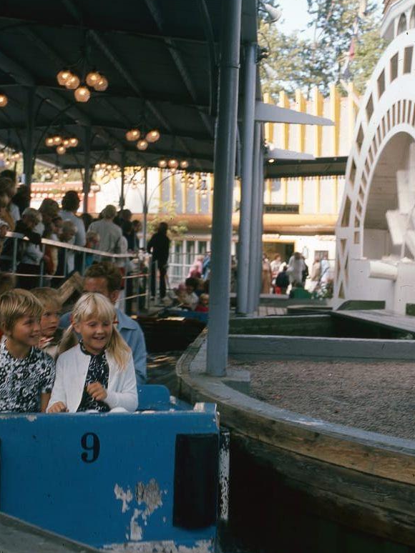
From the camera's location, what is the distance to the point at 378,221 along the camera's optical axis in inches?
958

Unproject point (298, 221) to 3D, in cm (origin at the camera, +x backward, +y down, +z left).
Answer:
(-4172, -261, -430)

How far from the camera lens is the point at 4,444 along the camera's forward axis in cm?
406

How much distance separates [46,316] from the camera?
519cm

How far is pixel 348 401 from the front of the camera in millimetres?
7194

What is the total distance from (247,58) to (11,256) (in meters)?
5.18

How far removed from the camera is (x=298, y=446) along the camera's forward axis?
4.96 m

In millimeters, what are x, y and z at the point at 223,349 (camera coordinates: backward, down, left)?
(-7003, 571, -127)

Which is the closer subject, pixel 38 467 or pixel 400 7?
pixel 38 467

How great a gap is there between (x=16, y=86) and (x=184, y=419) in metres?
16.6

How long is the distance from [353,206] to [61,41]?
1194 cm

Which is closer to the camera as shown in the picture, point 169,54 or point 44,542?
point 44,542

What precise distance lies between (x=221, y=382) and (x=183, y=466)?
2381 millimetres

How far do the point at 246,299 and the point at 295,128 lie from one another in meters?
28.2

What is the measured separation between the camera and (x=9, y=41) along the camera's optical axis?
15.8m

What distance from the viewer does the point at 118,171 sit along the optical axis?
3936cm

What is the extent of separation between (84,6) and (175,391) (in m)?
6.65

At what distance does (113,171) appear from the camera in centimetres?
3802

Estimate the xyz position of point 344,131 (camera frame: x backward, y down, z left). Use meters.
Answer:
(-41.35, -6.79, -6.42)

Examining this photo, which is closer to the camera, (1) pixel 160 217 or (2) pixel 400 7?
(2) pixel 400 7

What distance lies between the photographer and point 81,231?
13.2 metres

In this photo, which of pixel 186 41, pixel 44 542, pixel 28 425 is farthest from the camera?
pixel 186 41

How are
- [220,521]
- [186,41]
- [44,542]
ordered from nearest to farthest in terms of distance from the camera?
[44,542]
[220,521]
[186,41]
